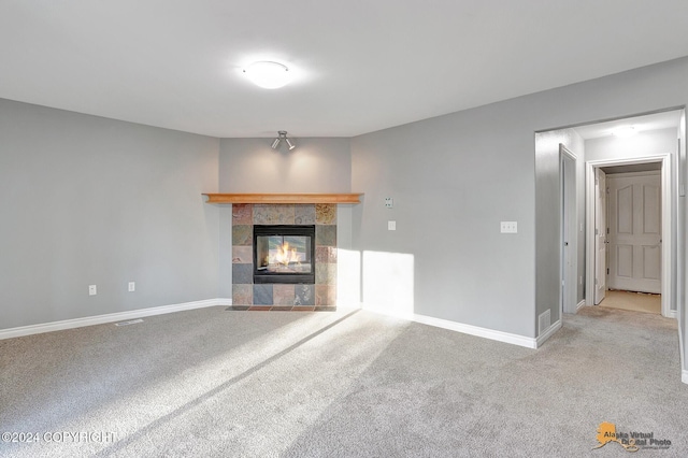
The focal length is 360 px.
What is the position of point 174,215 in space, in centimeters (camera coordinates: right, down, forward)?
(-218, -17, 458)

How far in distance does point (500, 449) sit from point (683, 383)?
70.5 inches

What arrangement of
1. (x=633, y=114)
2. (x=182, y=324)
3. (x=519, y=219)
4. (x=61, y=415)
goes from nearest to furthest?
(x=61, y=415) < (x=633, y=114) < (x=519, y=219) < (x=182, y=324)

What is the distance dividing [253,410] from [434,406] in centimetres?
113

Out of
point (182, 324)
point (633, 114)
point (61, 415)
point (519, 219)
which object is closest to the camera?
point (61, 415)

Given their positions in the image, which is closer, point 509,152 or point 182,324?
point 509,152

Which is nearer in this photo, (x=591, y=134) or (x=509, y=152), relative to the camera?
(x=509, y=152)

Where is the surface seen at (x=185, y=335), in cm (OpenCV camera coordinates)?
(-161, 109, 362)

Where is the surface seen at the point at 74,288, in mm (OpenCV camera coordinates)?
(-2953, 654, 3906)

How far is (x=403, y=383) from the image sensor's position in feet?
8.41

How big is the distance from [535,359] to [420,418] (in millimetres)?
1482

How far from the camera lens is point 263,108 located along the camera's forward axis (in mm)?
3643

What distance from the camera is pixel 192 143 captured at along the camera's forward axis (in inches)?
185

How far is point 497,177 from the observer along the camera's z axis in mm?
3496

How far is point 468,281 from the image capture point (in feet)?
12.2

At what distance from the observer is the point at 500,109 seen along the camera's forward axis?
345cm

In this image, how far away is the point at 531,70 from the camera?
274 centimetres

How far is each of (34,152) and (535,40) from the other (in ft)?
15.2

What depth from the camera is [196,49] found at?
244cm

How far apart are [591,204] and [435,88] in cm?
333

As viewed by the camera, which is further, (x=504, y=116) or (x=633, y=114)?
(x=504, y=116)

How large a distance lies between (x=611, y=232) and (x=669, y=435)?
513 centimetres

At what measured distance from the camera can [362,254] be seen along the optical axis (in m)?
4.79
